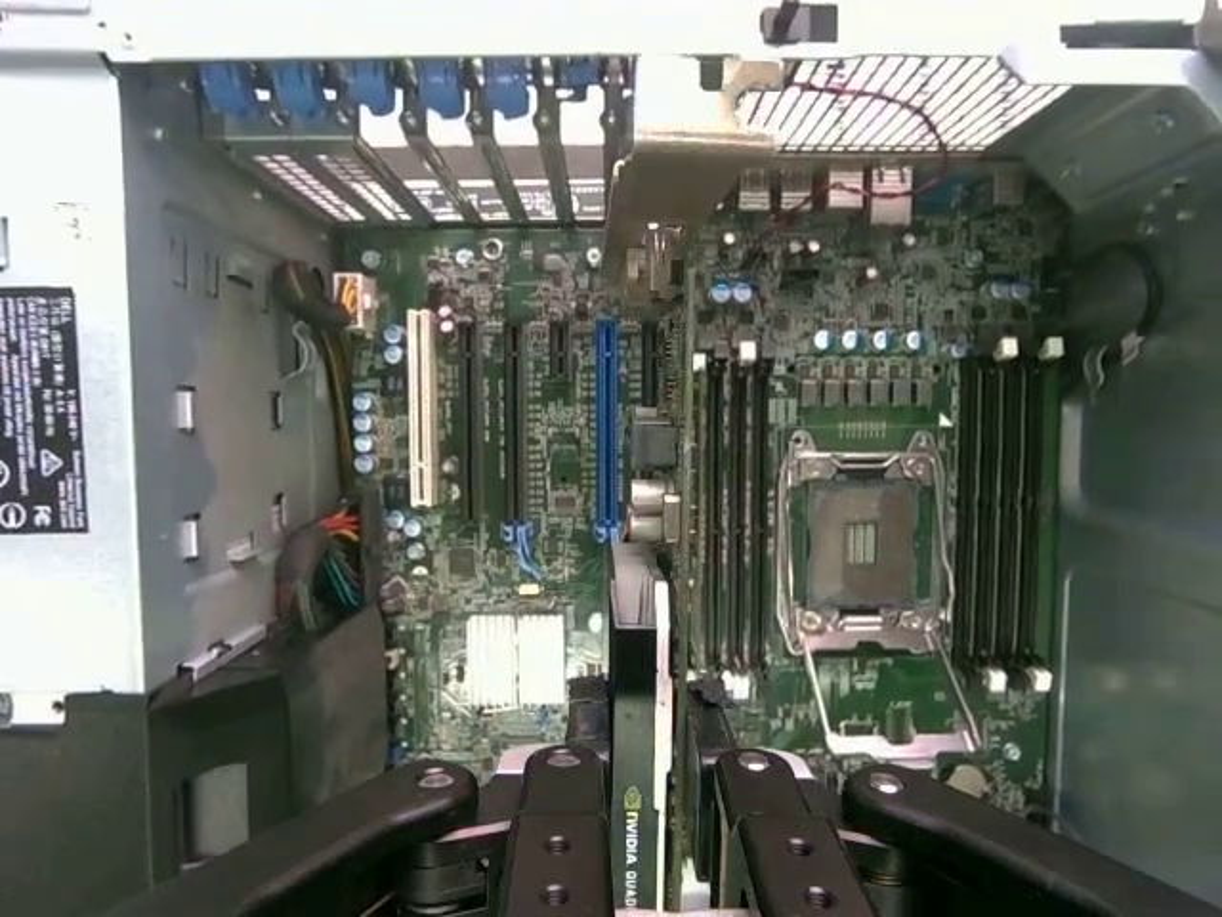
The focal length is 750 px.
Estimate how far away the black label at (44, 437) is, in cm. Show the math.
Physical size ~ 6.5 cm
Endpoints: (44, 287), (44, 533)
Apparent size = 533 - 287 = 246 px
Distance = focal length * physical size / apparent size = 750 * 6.5 / 246 = 19.8 cm
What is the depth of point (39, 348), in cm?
19.4
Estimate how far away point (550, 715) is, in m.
0.346
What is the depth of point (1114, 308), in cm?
30.4
